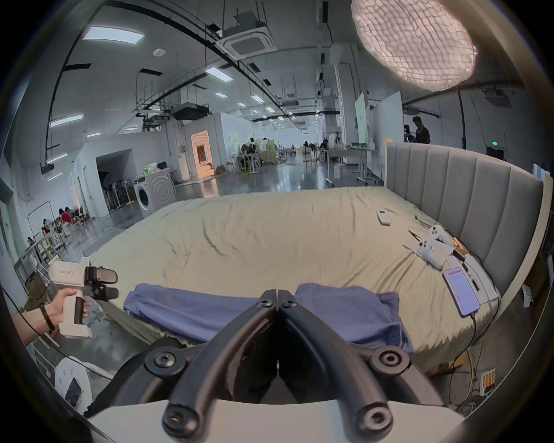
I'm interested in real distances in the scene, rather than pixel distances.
A straight line from the spot at (318, 248) to the spot at (149, 244) would be 2.6 feet long.
From the lens, the spot at (318, 248) is about 1.7 feet away.
Along the camera's viewing axis, the spot at (136, 215) is 10.0 feet out.
The spot at (184, 214) lies at roughly 3.3 feet from the camera.
The distance from the camera to the spot at (164, 108) is 16.8 feet.
The difference in camera distance, the spot at (400, 124) minus the spot at (149, 244), is 3.9 feet.
Measured from the camera, the spot at (181, 101) is 18.0 feet away.
